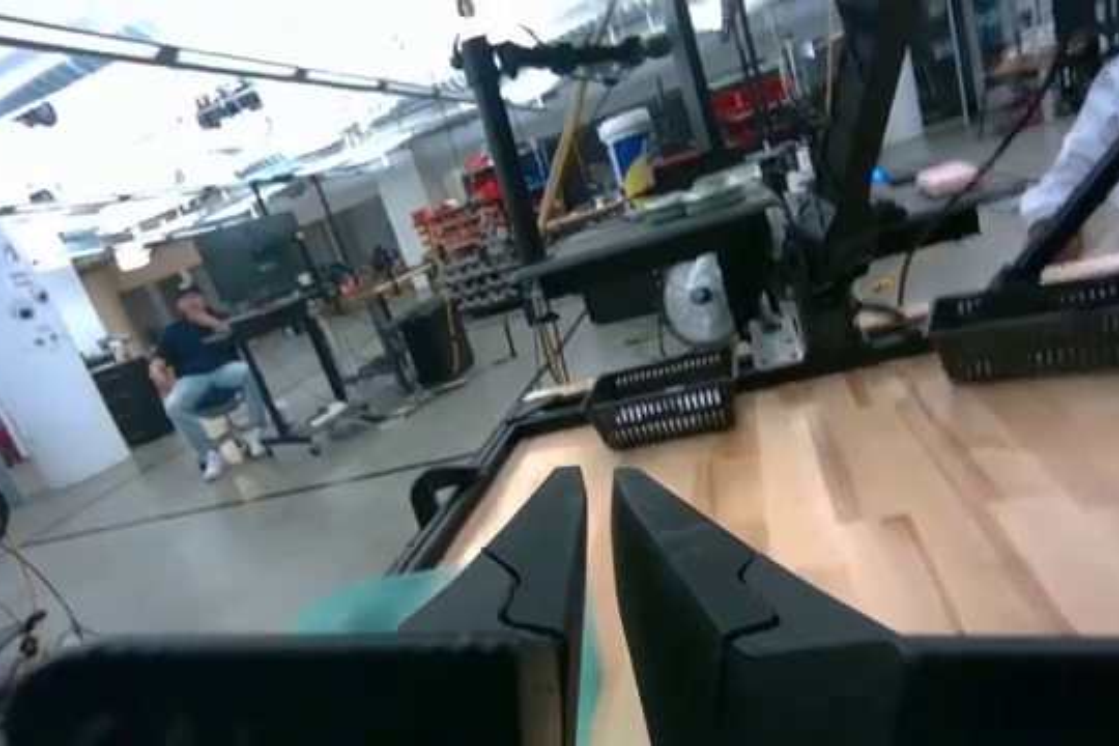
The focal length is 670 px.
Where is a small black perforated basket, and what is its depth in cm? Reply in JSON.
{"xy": [657, 403], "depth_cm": 63.7}
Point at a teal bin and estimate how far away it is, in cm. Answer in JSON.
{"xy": [367, 608], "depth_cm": 41.8}
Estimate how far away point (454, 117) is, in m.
5.005
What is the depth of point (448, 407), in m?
4.158
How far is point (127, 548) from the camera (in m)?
3.530
